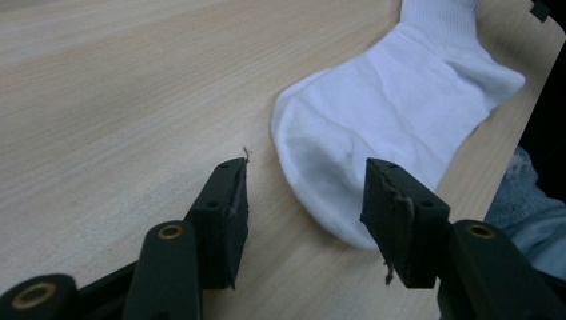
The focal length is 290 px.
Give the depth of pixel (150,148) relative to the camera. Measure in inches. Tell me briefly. It's about 4.4 in away.
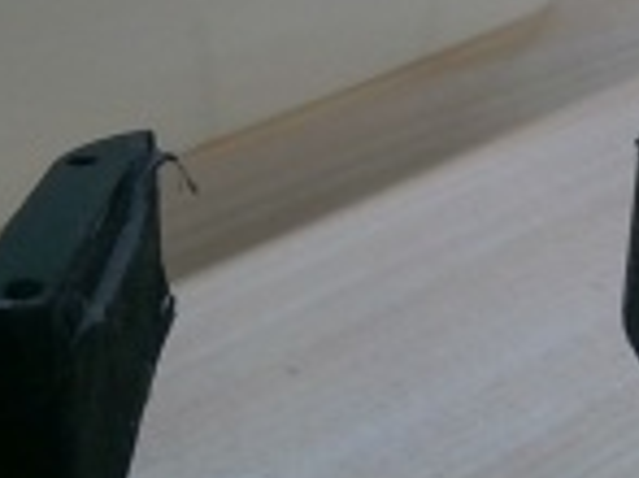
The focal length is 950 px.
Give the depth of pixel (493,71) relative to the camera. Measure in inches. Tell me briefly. It's about 9.3 in away.
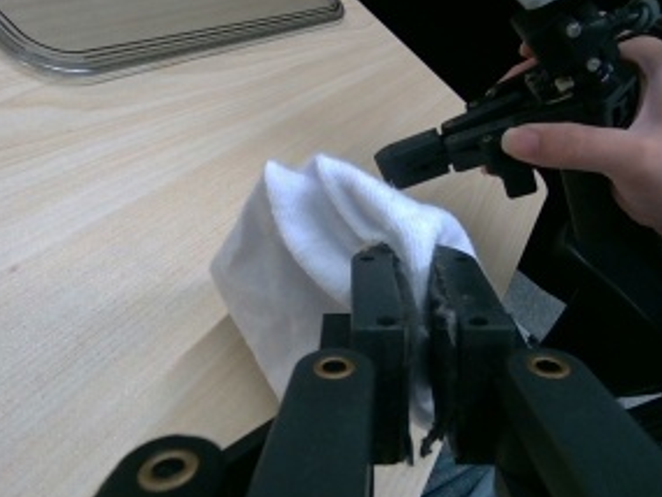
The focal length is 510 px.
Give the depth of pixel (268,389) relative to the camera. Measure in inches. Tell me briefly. It's about 8.7 in away.
